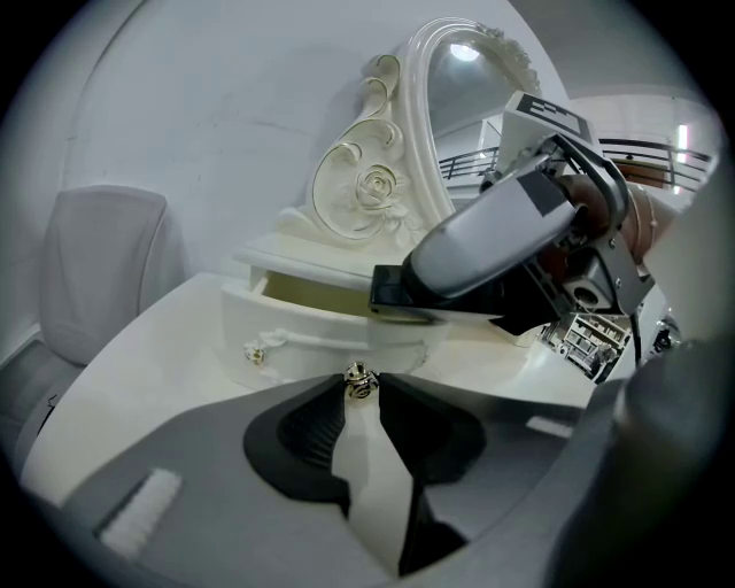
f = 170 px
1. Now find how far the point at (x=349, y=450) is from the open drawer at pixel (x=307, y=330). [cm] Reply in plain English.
8.5 centimeters or so.
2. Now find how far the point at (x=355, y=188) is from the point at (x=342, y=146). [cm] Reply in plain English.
6.2 centimeters or so.
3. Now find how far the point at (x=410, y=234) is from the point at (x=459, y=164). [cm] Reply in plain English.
566.4 centimeters or so.
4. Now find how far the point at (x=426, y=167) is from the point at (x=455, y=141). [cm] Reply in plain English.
567.3 centimeters or so.
